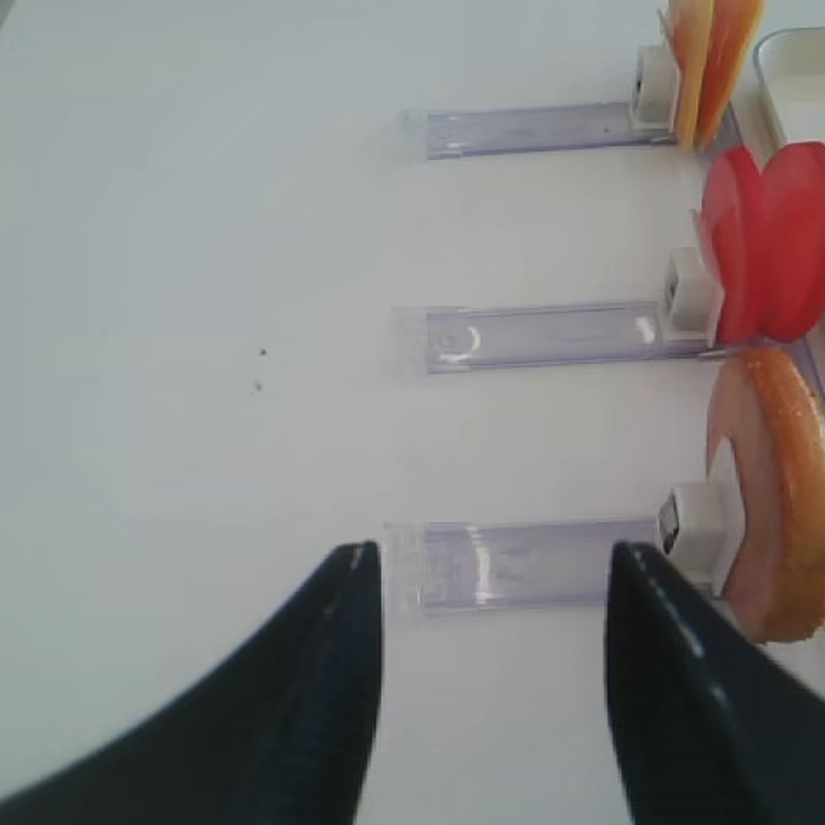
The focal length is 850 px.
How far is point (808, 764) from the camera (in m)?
0.067
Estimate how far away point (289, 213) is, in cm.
45.5
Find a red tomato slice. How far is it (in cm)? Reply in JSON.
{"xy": [804, 204], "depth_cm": 33.7}
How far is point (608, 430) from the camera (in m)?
0.367
